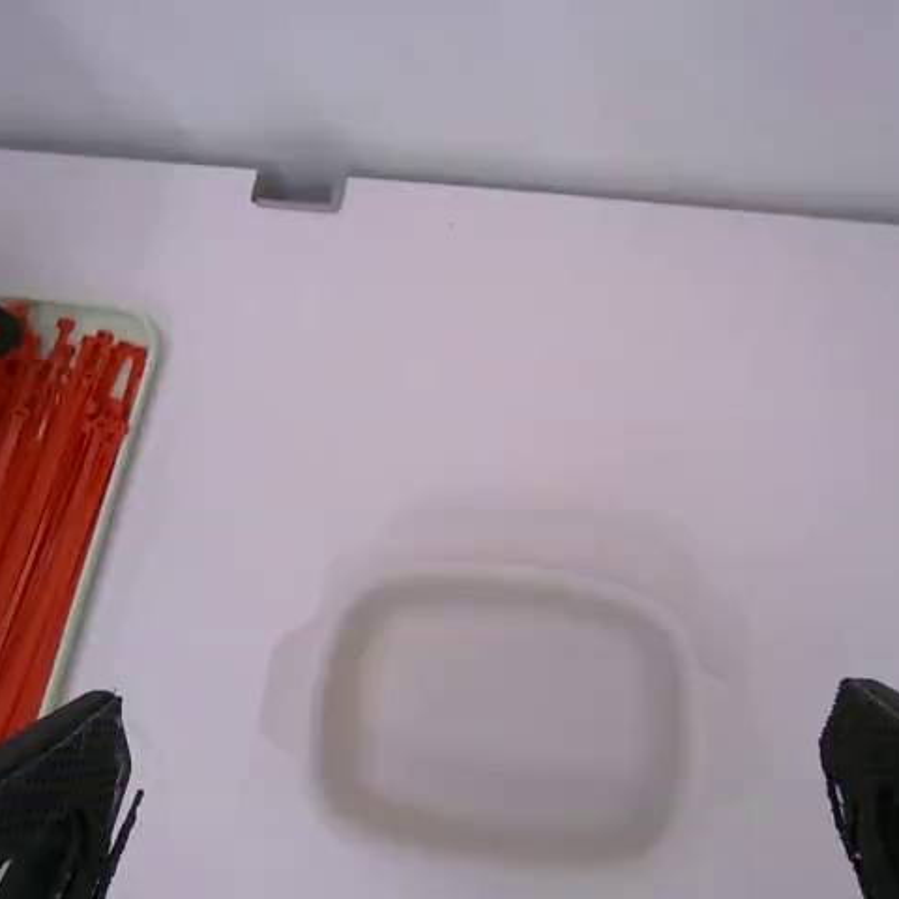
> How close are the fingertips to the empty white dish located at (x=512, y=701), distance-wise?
32 centimeters
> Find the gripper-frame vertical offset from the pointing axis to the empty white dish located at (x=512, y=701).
down 22 centimeters
